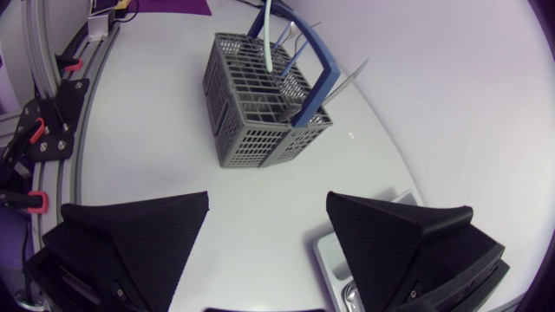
Input: Given the silver blade near (351, 76) and the point at (264, 82), return the one farther from the camera.
Output: My answer is the point at (264, 82).
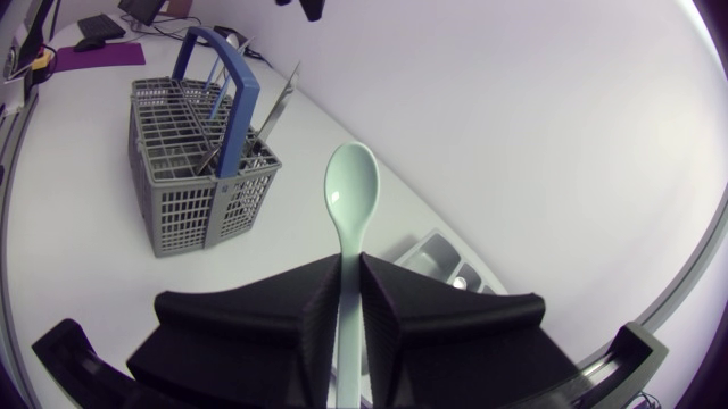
Input: Given the point at (456, 123) and the point at (529, 161), return the one farther from the camera.
Output: My answer is the point at (456, 123).
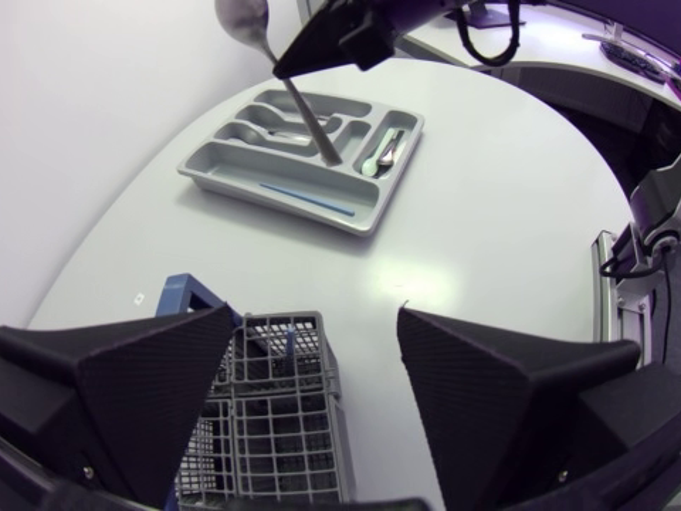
Input: Given the blue handle near (189, 297) and the organizer near (257, 196), return the one farther from the camera.
Output: My answer is the organizer.
